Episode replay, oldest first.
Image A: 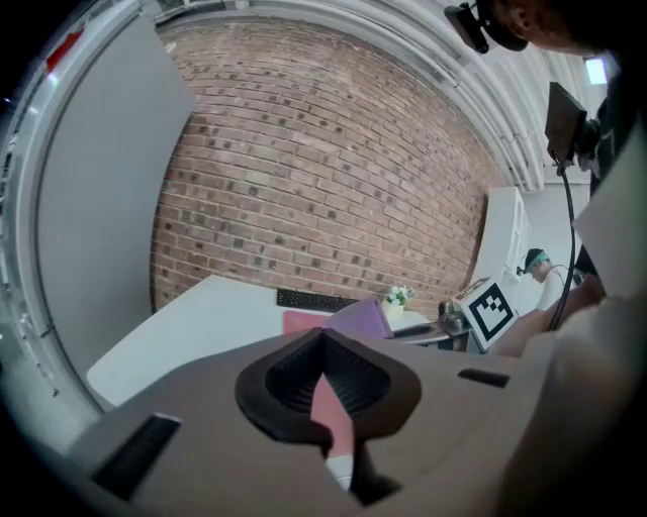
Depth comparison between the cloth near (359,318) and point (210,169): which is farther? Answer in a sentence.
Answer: That's point (210,169).
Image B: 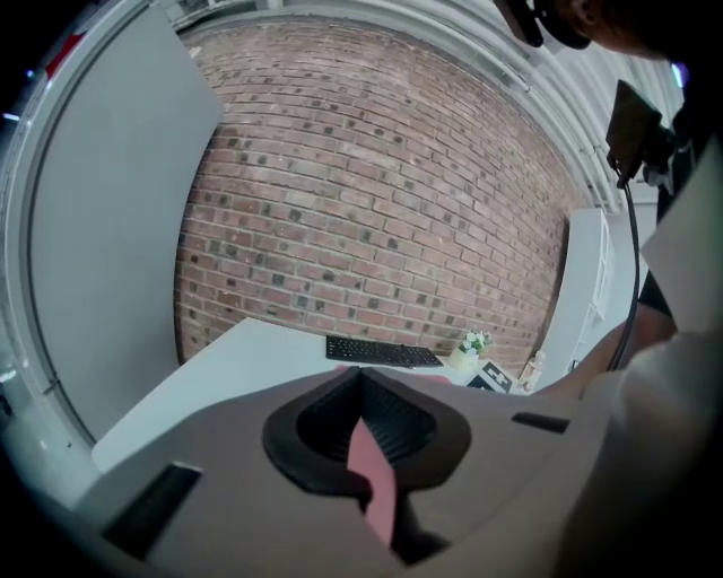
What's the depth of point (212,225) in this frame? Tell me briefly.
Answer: About 0.497 m from the camera.
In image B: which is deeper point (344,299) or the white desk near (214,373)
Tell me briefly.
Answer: Point (344,299), by depth.
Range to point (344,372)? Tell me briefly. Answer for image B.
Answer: 0.098 m or so.
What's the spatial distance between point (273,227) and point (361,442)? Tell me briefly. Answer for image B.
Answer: 0.643 m or so.
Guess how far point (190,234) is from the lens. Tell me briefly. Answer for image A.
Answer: 0.556 m or so.
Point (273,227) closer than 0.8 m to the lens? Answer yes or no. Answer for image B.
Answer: Yes.
